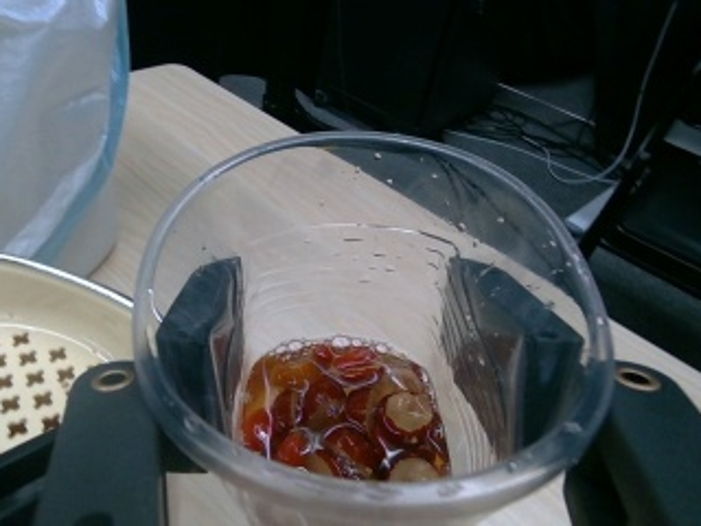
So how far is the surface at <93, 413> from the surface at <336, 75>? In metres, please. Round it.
I get 1.87 m.

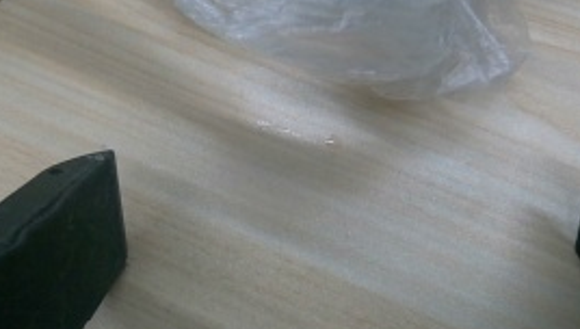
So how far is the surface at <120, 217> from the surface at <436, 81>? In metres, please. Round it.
I get 0.07 m.

